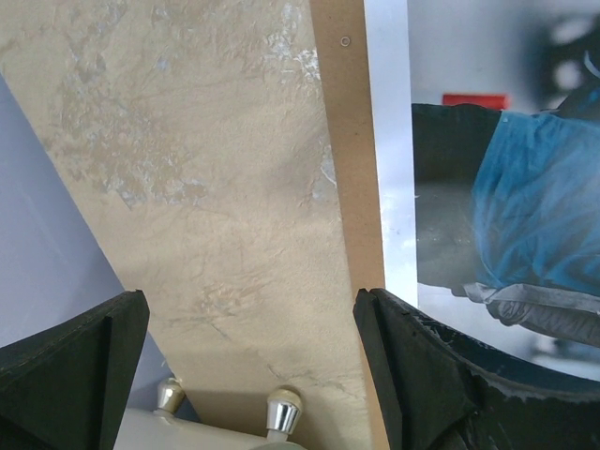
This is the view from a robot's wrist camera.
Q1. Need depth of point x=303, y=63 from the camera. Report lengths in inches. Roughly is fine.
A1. 7

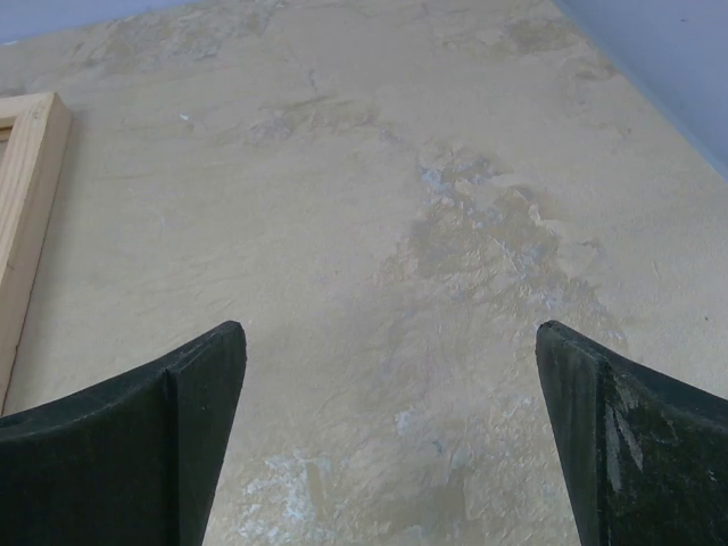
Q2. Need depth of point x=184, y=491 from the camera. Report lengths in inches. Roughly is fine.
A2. 4

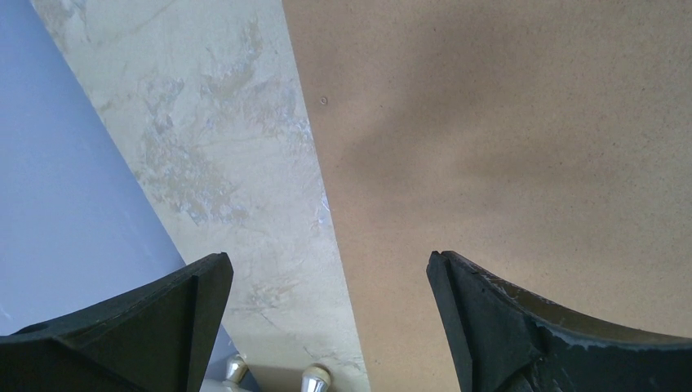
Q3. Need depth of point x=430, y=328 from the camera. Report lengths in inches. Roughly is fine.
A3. 9

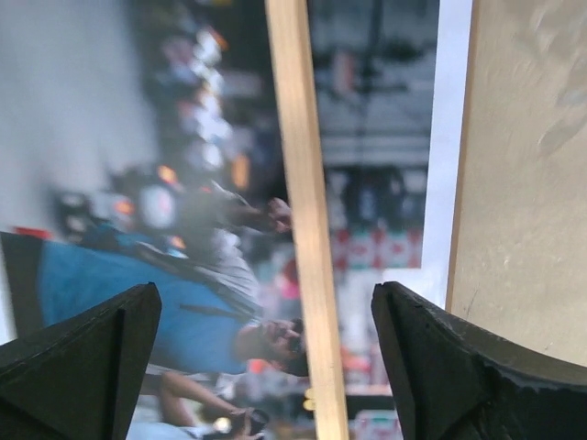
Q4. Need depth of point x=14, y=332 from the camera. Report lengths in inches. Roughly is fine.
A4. 10

